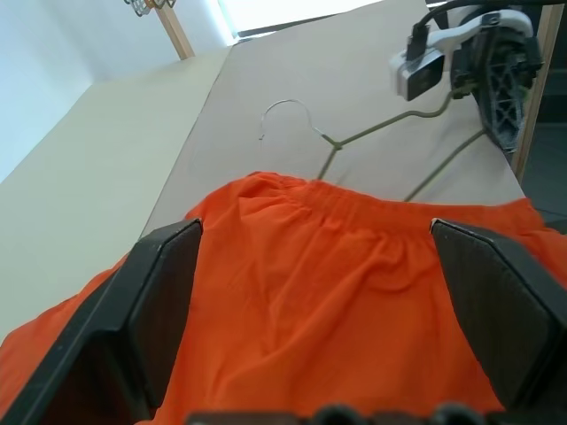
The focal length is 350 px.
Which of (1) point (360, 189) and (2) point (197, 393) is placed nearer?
(2) point (197, 393)

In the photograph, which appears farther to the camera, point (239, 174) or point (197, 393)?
point (239, 174)

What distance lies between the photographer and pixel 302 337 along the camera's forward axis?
252 millimetres

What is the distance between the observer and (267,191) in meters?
0.370

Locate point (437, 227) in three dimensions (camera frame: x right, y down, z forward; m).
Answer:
(0.047, 0.005, 0.107)

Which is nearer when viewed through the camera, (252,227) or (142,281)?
(142,281)

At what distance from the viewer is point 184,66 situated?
81.7cm

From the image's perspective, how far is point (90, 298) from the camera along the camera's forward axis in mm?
65

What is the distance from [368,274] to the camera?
27.4 centimetres

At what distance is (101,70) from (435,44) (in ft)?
3.160

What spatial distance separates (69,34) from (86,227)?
668 millimetres

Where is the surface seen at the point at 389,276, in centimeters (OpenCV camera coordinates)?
(8.2, 5.0, 26.9)

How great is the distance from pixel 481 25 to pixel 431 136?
11.4cm

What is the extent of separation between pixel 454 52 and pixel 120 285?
1.048 feet

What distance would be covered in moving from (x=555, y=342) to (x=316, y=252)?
240 mm

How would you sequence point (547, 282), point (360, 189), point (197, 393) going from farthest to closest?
point (360, 189)
point (197, 393)
point (547, 282)

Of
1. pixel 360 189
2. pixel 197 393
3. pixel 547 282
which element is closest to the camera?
pixel 547 282

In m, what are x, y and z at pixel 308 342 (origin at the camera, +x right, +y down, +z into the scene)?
(0.019, 0.094, 0.250)

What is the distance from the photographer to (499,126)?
303 millimetres

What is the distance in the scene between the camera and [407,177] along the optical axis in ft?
1.117

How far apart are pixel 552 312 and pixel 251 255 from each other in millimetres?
269

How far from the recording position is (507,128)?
0.990 ft

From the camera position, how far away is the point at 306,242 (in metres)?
0.311
